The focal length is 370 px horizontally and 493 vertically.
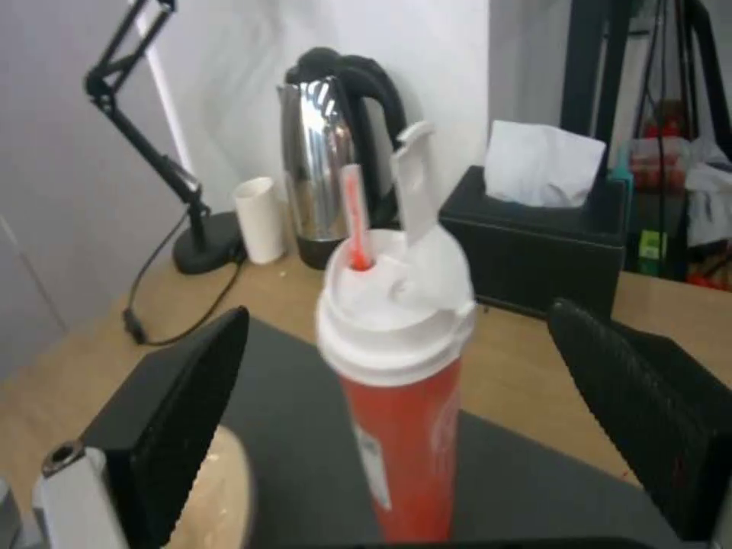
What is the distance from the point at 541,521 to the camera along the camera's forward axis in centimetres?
29.9

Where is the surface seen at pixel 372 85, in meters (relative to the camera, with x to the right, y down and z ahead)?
(0.006, -0.196, 0.508)

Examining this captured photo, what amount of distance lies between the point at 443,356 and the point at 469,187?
0.355 meters

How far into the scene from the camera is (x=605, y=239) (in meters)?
0.385

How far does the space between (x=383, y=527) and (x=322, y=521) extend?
0.077m

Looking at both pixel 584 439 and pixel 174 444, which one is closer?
pixel 174 444

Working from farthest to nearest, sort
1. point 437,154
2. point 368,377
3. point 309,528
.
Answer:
1. point 437,154
2. point 309,528
3. point 368,377

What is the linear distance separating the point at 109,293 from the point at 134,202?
0.621ft

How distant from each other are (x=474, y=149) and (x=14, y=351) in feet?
3.447

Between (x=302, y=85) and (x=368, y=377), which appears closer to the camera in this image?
(x=368, y=377)

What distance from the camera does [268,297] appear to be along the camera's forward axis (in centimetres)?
57.7

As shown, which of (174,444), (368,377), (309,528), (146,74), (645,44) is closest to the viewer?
(174,444)

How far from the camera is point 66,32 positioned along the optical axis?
79.6 centimetres

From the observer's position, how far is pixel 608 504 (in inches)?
11.79

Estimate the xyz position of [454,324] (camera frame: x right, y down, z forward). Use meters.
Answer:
(0.042, 0.018, 0.183)

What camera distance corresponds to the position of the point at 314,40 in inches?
24.70

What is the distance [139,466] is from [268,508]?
30.8 centimetres

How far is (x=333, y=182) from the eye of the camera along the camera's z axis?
0.546 m

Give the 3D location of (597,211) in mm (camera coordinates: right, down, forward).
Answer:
(260, -54, 417)

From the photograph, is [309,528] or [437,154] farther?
[437,154]

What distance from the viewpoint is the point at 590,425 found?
35.0 centimetres

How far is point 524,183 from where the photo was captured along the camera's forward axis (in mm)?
454

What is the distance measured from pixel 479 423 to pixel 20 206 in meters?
1.000
